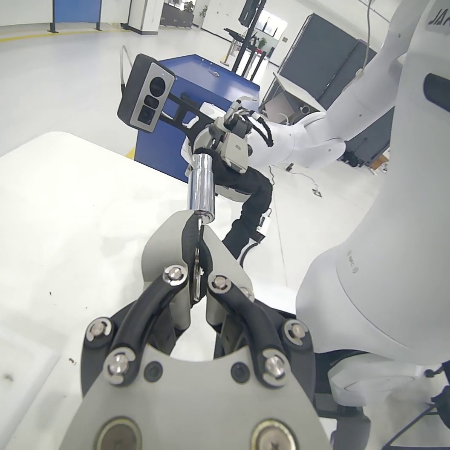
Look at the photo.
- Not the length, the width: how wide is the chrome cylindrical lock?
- 1.9 cm
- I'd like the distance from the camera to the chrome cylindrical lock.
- 14.2 cm
